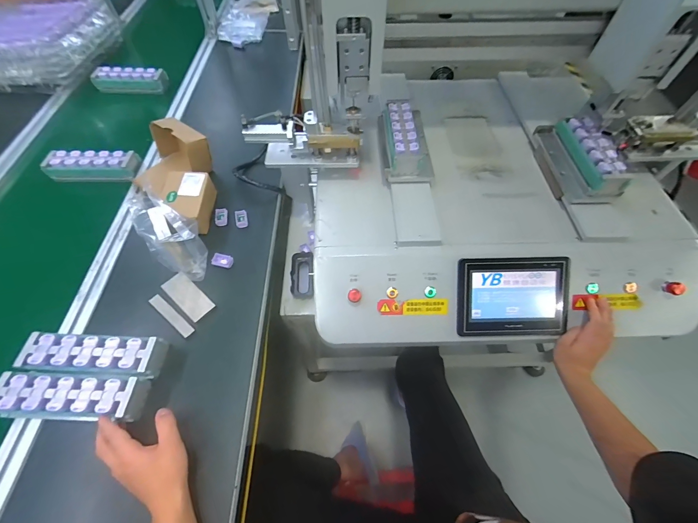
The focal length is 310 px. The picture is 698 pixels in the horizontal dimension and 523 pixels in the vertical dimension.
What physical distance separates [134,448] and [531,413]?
1254mm

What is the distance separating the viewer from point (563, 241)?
582mm

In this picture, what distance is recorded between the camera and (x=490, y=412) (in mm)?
1186

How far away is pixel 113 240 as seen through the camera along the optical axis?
61.9 cm

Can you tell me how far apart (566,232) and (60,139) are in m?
1.480

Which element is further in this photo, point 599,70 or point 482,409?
point 482,409

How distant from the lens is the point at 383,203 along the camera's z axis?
60.1cm

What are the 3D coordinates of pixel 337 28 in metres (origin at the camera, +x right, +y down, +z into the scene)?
(-0.016, -0.336, 0.440)

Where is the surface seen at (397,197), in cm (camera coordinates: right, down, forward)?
(9.7, -12.8, 60.9)

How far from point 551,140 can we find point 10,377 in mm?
1018

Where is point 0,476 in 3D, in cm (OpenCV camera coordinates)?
(-47.7, 29.5, 41.8)

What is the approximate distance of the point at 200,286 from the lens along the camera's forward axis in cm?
57.5

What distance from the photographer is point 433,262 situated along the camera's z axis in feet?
1.840

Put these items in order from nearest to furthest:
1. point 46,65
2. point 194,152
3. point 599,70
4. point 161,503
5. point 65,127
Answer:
point 161,503 → point 599,70 → point 194,152 → point 46,65 → point 65,127

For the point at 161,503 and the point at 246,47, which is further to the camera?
the point at 246,47

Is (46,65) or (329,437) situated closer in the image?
(46,65)

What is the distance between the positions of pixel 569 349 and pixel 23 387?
2.867 ft

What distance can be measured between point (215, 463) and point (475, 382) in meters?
1.029

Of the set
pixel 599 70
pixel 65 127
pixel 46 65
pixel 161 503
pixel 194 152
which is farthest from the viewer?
pixel 65 127

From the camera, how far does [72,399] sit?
16.80 inches

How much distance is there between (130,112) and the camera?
3.504ft

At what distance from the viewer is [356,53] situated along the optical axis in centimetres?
46.5

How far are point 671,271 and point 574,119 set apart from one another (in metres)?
0.333
